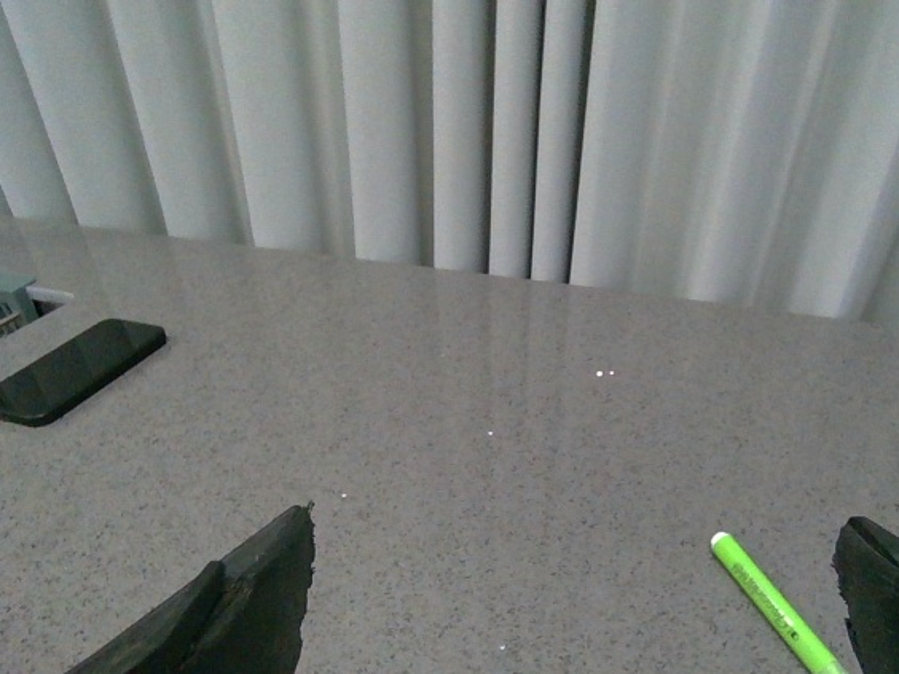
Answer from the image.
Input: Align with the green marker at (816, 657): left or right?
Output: The green marker at (816, 657) lies to the gripper's right.
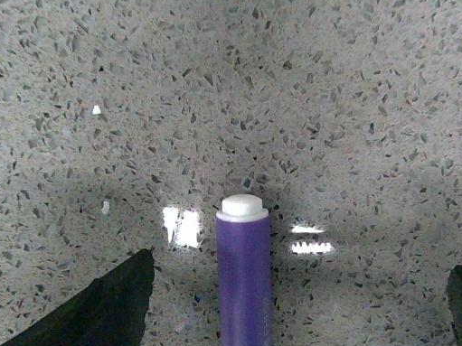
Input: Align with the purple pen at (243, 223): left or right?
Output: The purple pen at (243, 223) lies to the gripper's left.
